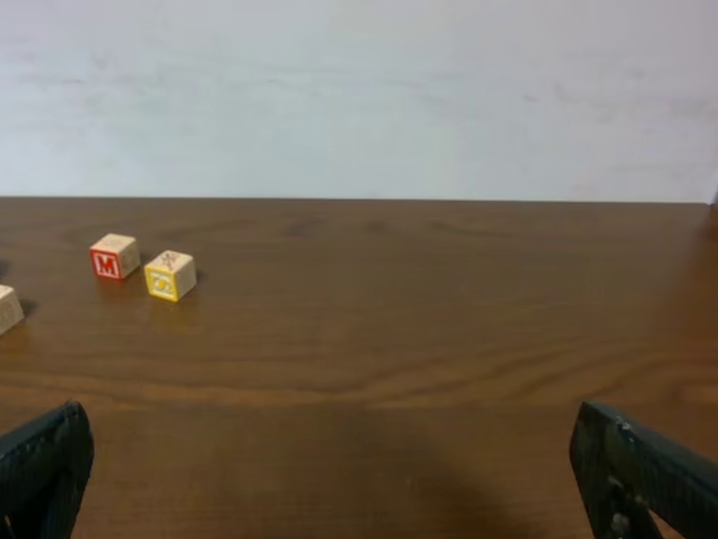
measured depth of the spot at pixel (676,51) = 56.4 cm
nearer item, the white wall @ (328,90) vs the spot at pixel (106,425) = The spot at pixel (106,425)
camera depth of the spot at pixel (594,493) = 9.2 cm
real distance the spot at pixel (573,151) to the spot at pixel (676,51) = 14.4 cm
